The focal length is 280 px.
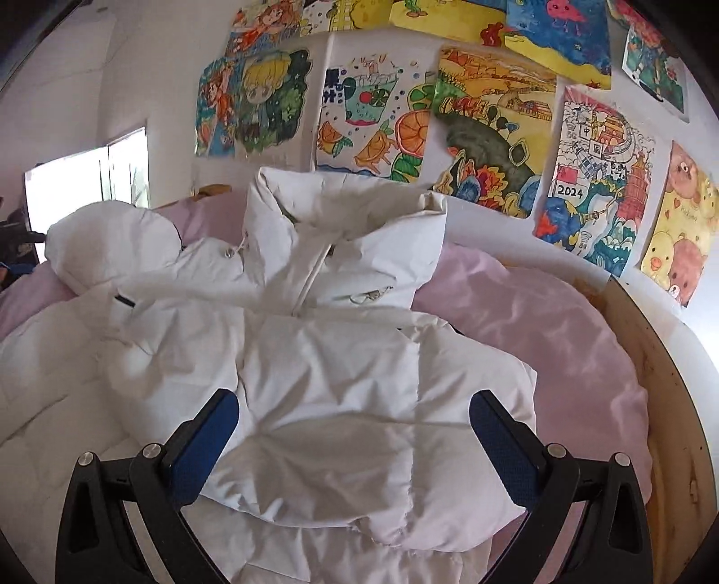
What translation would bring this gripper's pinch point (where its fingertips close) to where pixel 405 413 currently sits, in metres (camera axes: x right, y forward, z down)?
(0.032, 0.041, 0.032)

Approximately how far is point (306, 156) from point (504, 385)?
662 mm

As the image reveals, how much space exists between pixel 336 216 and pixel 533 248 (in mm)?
423

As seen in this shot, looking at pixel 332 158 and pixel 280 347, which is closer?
pixel 280 347

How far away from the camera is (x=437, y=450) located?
0.158 m

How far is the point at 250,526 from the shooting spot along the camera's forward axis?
0.106 meters

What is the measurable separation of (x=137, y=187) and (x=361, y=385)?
164.8cm

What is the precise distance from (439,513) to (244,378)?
0.502 feet

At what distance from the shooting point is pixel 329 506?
0.121 metres

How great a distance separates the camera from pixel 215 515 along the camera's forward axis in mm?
106

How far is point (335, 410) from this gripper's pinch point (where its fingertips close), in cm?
5.4

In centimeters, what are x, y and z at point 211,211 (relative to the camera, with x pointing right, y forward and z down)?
(-29.5, 47.9, -20.3)

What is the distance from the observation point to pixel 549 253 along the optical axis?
0.477 meters

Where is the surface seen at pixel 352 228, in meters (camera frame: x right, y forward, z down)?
(-0.004, 0.377, -0.116)

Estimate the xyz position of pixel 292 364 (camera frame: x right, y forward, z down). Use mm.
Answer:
(-43, 181, 37)

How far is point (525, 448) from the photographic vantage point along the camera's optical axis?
0.063 meters

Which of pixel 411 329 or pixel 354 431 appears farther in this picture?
pixel 411 329

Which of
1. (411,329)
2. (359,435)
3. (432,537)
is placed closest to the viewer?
(432,537)

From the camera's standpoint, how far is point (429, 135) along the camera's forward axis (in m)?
0.475

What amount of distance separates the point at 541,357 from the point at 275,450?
297 mm

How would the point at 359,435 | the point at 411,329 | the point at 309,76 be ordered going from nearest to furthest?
the point at 359,435 → the point at 411,329 → the point at 309,76

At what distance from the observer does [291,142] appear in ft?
1.974

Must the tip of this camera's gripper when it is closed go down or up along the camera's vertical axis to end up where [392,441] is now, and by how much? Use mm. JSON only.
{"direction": "down", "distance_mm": 47}

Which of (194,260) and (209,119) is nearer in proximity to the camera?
(194,260)

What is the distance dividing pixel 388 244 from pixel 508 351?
18.9 cm

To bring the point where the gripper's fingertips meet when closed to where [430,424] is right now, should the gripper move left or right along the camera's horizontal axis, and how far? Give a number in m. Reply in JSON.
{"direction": "right", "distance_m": 0.049}

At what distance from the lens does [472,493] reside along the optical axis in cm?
13.4
